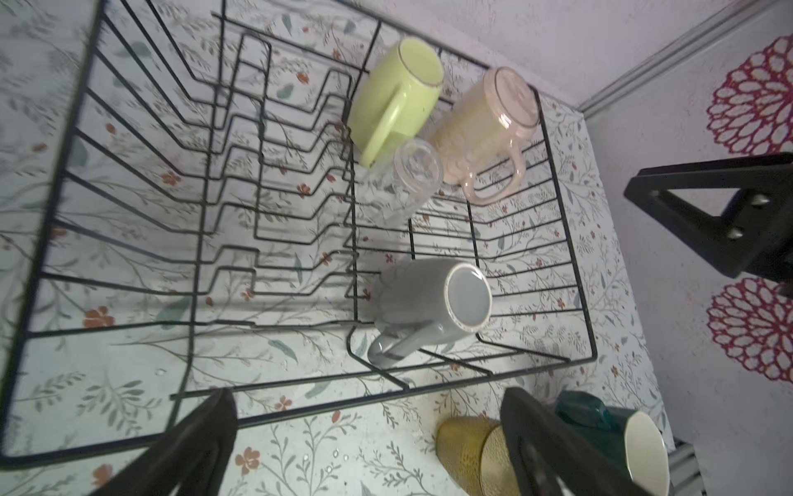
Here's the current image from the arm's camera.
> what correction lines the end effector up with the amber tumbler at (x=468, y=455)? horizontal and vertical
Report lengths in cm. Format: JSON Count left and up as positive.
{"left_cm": -8.6, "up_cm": -19.5}
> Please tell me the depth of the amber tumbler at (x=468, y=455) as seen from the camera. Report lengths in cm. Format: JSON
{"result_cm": 26.1}
